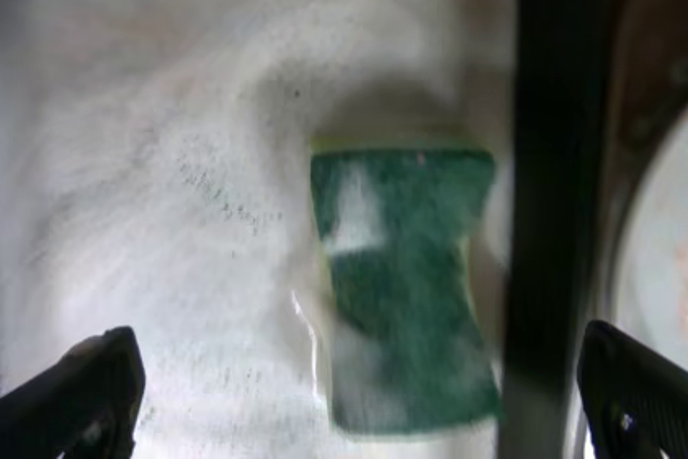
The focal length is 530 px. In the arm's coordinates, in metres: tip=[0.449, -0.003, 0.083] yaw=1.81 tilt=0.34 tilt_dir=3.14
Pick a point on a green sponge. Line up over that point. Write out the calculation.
Green sponge: at (397, 196)
Spot straight below the gripper: (342, 257)
Error right in the picture ≈ 0.015 m
Error up in the picture ≈ 0.019 m
Picture right, in the arm's axes = (cos(yaw), sin(yaw)) = (cos(1.81), sin(1.81)) = (-0.237, 0.972)
Picture up, in the arm's axes = (-sin(yaw), cos(yaw)) = (-0.972, -0.237)
Move = error right × picture right + error up × picture up = 0.015 × (-0.237, 0.972) + 0.019 × (-0.972, -0.237) = (-0.022, 0.010) m
Target = tip + move = (0.449, -0.003) + (-0.022, 0.010) = (0.427, 0.007) m
Distance to move = √((-0.022)² + 0.010²) = 0.024 m
Lined up before moving (within 0.02 m)? 0.024 ≥ 0.02, so no
